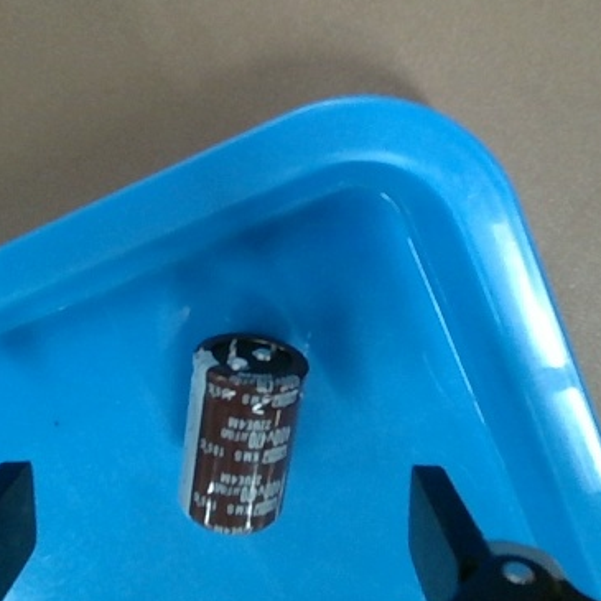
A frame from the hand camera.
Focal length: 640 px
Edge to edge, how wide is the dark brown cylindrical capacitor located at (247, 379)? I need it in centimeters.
Around 2.7 centimeters across.
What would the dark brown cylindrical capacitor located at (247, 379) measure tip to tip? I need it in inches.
Looks like 2.0 inches.
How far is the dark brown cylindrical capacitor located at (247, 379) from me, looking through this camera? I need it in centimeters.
That's 15.7 centimeters.
